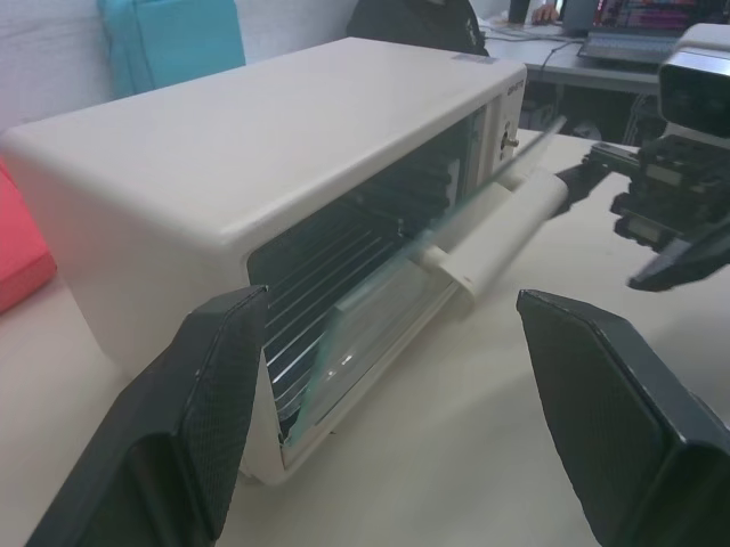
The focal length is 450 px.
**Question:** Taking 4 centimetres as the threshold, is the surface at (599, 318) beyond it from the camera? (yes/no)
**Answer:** yes

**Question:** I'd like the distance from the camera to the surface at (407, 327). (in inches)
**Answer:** 11.1

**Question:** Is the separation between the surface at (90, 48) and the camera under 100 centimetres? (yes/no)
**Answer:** yes

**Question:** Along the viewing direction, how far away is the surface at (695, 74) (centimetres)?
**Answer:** 21.0

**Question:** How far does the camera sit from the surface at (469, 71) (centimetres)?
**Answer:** 31.3

